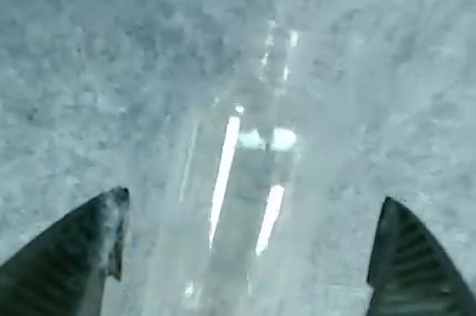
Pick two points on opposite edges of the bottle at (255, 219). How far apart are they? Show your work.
Physical span ≈ 4.8 cm
Opposite edges: (168, 200), (313, 232)
Span in pixels = sqrt((313 - 168)^2 + (232 - 200)^2) = 148 px
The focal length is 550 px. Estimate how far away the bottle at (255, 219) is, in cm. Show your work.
Depth = focal length * physical span / span in pixels = 550 * 4.8 / 148 = 17.8 cm
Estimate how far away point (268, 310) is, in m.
0.18
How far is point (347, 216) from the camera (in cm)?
17.6
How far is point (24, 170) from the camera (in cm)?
16.6
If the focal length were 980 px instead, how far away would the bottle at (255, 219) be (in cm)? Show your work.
Depth = focal length * physical span / span in pixels = 980 * 4.8 / 148 = 31.8 cm
